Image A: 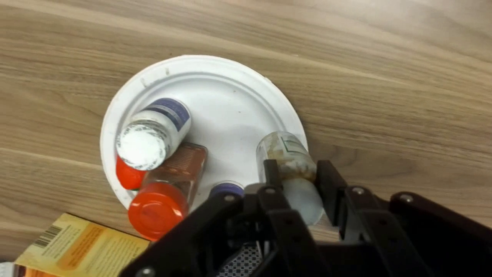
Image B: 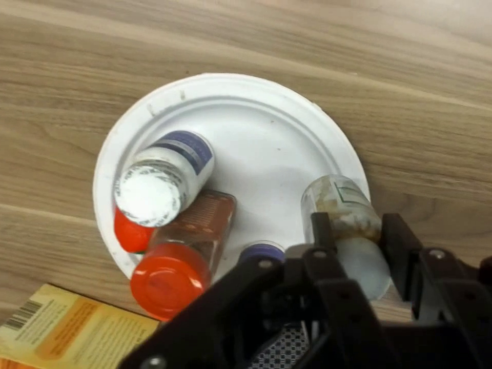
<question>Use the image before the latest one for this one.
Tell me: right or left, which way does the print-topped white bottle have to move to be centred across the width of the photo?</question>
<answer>Right</answer>
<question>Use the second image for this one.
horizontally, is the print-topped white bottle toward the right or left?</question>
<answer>Left</answer>
